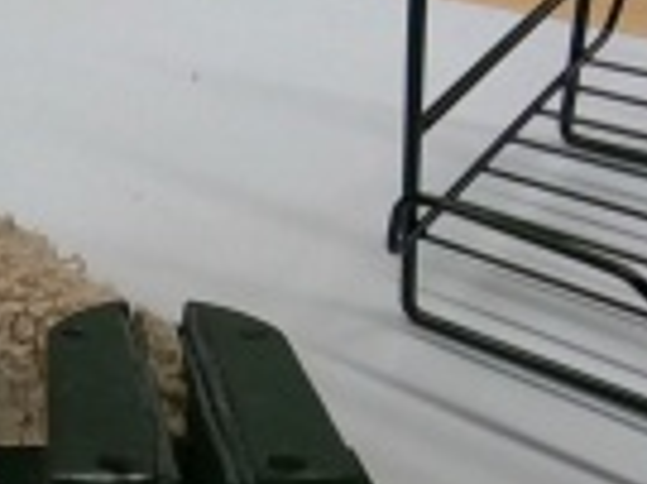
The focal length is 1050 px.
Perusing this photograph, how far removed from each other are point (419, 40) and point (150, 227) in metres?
0.13

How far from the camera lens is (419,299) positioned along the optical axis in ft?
1.08

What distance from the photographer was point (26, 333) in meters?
0.13

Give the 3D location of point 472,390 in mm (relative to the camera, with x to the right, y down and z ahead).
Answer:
(39, 41, 301)

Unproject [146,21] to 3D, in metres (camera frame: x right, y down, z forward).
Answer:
(-0.081, -0.100, 0.475)

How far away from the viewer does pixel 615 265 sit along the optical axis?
0.32 m

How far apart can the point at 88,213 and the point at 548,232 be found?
0.15 m

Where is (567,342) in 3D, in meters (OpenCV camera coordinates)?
(0.066, 0.029, 0.316)

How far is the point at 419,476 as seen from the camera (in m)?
0.28

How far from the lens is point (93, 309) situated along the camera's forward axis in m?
0.11

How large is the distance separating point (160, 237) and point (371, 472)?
0.12 metres

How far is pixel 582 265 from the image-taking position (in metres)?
0.34

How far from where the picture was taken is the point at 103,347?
0.324 ft

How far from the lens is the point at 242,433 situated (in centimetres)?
8.3

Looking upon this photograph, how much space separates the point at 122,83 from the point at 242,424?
0.37 meters

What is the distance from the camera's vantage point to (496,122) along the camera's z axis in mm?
402
